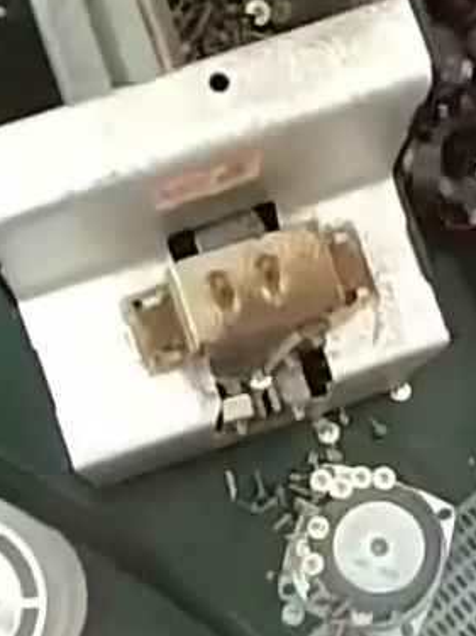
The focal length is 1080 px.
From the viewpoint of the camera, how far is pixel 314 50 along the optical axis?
0.280 m

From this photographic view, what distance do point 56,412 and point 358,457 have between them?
0.421ft

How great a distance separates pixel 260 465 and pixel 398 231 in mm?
108

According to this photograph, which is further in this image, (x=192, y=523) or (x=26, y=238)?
(x=192, y=523)

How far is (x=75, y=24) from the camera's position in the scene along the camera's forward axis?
31.0 centimetres

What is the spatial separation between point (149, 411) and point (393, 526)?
0.332 ft

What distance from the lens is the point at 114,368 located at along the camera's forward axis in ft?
1.070

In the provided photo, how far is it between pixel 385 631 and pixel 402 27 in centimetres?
21.3

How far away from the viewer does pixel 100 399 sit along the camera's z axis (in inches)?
12.76

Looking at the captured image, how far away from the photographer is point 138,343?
1.075 feet

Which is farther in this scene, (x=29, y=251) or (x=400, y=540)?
(x=400, y=540)

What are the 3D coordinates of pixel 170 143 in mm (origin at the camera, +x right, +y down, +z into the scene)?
(-17, -42, 275)

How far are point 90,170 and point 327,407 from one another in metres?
0.161

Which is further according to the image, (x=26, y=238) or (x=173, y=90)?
(x=26, y=238)

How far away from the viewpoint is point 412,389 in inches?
16.06

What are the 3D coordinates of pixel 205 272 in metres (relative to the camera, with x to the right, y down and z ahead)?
(-0.009, -0.012, 0.310)

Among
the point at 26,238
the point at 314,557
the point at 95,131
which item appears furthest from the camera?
the point at 314,557

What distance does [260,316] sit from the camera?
0.309m

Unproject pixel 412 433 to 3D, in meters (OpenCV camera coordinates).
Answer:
(0.065, 0.043, 0.404)

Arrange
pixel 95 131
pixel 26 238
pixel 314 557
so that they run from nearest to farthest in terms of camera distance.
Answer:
pixel 95 131 < pixel 26 238 < pixel 314 557

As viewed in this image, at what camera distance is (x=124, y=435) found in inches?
12.69

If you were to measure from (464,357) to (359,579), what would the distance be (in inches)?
3.81

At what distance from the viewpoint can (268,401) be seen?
33.4 centimetres
